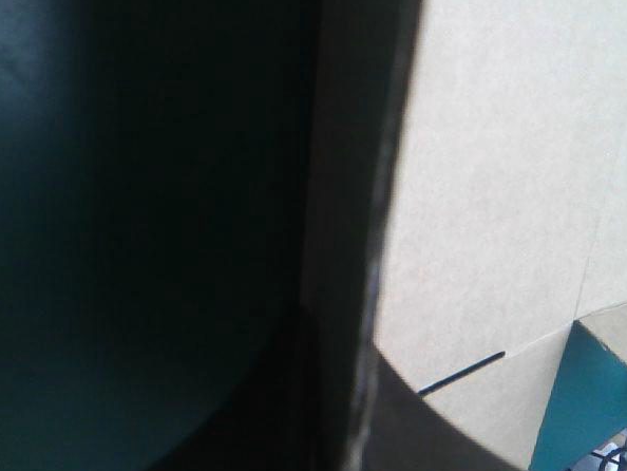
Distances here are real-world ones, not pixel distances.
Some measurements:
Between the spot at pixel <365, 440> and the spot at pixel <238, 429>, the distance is 2 cm.
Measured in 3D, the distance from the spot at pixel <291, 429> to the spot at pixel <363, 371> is 2 cm.
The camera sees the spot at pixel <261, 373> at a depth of 9 cm.
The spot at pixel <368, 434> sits 7 cm from the camera.
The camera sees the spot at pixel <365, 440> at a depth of 7 cm.
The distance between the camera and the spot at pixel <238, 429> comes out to 7 cm.
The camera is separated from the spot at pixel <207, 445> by 7 cm.
